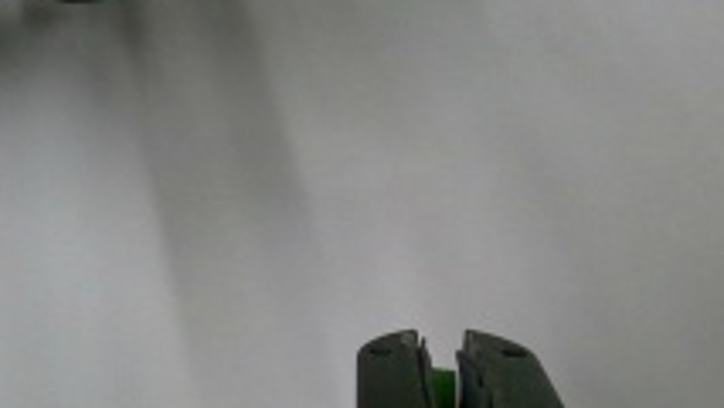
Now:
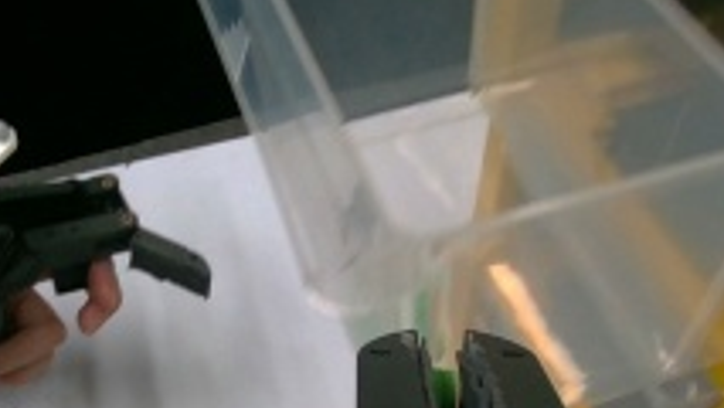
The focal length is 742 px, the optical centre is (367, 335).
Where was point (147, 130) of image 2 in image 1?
out of view
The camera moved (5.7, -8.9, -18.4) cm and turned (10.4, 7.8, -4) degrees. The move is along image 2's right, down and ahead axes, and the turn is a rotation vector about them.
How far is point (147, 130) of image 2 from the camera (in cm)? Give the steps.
Same point in image 1: out of view, so can't triangulate
Depth by eye ≈ 123.4 cm
